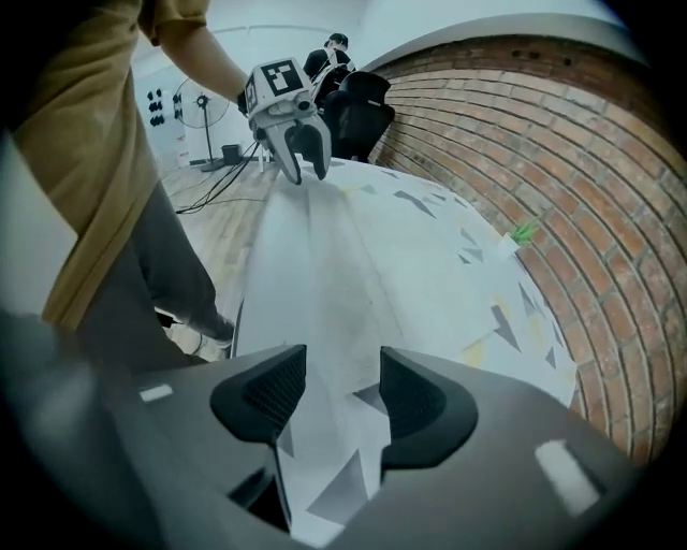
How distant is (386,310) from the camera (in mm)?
151

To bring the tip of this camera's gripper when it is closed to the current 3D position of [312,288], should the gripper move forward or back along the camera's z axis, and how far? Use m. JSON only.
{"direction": "forward", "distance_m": 0.043}

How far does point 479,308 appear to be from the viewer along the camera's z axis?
0.589ft

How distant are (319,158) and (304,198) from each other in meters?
0.071

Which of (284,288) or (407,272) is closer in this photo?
(284,288)

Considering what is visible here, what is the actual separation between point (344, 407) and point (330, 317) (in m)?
0.071

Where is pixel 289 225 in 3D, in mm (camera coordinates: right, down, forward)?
(-74, -57, 203)

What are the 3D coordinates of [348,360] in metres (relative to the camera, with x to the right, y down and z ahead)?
(0.002, 0.071, 0.115)

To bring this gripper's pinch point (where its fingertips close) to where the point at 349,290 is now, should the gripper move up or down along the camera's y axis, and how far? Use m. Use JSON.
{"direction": "up", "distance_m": 0.031}

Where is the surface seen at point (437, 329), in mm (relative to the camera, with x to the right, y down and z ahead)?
(96, 63, 148)

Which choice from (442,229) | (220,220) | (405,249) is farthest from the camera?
(220,220)

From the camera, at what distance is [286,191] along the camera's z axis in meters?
0.260

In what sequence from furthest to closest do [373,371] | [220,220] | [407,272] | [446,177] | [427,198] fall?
[220,220] → [446,177] → [427,198] → [407,272] → [373,371]

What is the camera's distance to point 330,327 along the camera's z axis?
12.9 centimetres

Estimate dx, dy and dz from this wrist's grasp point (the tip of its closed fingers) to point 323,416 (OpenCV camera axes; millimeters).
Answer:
(-8, 47, -21)

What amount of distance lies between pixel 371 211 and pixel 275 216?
0.160 meters

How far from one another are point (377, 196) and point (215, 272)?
1093 millimetres

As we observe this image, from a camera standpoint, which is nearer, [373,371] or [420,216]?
[373,371]

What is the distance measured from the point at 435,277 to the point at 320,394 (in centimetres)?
18.7

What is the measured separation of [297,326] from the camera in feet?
0.407

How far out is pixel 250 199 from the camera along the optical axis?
56.86 inches

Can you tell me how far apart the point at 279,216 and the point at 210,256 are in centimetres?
113.9

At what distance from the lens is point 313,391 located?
0.313 feet

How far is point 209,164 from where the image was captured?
5.825 ft

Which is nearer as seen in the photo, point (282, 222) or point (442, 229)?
point (282, 222)

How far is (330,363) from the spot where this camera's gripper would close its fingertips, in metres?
0.020

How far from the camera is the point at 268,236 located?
18.2cm
